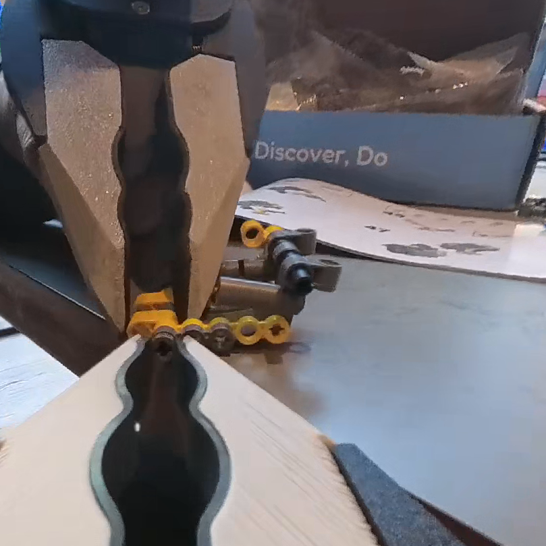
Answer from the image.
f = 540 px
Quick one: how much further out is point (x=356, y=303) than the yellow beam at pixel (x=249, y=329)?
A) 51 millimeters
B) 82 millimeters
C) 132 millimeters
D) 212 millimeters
A
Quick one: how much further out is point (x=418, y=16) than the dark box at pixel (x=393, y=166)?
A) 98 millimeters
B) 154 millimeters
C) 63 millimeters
A
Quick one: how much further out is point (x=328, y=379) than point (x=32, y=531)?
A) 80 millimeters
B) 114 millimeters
A
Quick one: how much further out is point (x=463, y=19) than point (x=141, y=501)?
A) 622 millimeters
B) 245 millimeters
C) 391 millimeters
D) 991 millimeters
C
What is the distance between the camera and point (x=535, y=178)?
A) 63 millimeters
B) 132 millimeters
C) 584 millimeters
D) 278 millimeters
C
